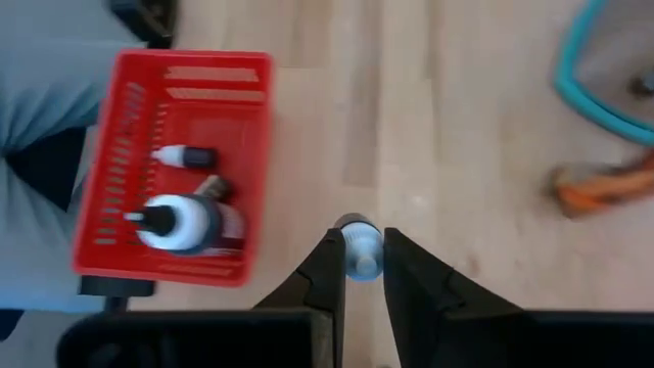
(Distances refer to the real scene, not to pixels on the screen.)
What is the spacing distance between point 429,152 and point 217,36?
0.687ft

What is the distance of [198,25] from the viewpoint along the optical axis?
29.4cm

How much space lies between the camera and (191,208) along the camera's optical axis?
0.167m

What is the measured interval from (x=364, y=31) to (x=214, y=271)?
226 millimetres

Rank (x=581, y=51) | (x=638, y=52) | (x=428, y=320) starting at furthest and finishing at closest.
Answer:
(x=581, y=51) > (x=638, y=52) > (x=428, y=320)

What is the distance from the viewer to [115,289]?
0.220 metres

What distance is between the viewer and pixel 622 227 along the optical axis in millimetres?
240

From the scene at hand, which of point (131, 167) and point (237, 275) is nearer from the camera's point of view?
point (237, 275)

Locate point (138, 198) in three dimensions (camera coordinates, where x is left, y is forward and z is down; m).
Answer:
(0.143, 0.247, 0.009)

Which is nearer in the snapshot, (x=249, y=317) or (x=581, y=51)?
(x=249, y=317)

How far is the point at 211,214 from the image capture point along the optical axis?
0.178m

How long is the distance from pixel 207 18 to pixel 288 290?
30.3 cm

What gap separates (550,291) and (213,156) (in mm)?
266

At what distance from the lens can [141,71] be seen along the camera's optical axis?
0.240m

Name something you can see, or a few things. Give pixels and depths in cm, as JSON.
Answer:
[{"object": "small white bottle", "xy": [357, 250], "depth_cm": 9.9}, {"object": "red bin", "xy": [233, 128], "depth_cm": 27.0}]

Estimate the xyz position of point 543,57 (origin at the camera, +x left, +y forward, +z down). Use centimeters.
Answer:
(-17.5, 26.9, -10.5)

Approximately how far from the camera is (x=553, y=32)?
27.2cm

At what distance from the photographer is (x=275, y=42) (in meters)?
0.286
